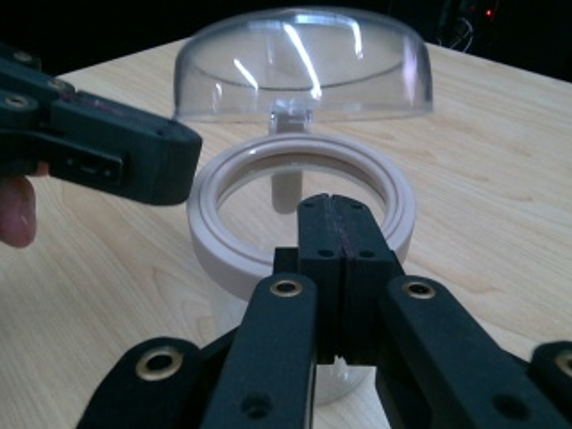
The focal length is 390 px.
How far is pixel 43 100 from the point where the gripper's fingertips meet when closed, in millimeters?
92

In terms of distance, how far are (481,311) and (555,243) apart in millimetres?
81

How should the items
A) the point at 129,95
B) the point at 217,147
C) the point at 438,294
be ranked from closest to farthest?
the point at 438,294 < the point at 217,147 < the point at 129,95

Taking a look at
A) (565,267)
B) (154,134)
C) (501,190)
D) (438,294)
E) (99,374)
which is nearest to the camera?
(438,294)

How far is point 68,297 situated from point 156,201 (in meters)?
0.139

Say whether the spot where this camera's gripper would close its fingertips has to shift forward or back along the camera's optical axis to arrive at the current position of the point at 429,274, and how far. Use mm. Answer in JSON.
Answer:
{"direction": "forward", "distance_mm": 112}

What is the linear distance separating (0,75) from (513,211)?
284 millimetres

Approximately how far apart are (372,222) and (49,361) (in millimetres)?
178

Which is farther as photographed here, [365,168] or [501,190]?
[501,190]

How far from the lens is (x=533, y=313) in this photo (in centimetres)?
20.3

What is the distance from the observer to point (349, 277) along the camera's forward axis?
8.0 centimetres

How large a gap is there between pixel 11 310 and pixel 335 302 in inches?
8.14

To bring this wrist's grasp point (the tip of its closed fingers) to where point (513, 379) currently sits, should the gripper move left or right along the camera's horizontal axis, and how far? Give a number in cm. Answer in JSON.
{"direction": "right", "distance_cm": 1.8}

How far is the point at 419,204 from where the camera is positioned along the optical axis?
0.886ft

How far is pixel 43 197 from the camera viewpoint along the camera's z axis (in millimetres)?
282

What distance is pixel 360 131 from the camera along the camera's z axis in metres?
0.342

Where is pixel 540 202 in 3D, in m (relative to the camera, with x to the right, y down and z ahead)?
(0.181, -0.008, 0.269)

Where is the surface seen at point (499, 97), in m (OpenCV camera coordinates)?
(0.219, -0.120, 0.389)

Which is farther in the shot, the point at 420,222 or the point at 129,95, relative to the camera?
the point at 129,95

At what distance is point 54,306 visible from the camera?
21.3cm

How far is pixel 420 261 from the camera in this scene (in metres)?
0.231

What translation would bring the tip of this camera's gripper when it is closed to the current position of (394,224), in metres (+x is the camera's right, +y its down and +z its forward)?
(0.020, -0.003, 0.005)

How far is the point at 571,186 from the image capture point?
11.09 inches

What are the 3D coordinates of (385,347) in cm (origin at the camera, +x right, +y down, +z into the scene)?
(1.9, 2.6, 7.5)

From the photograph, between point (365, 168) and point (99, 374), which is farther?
point (99, 374)

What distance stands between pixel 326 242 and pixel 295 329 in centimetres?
2.9

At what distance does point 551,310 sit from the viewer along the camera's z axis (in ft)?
0.669
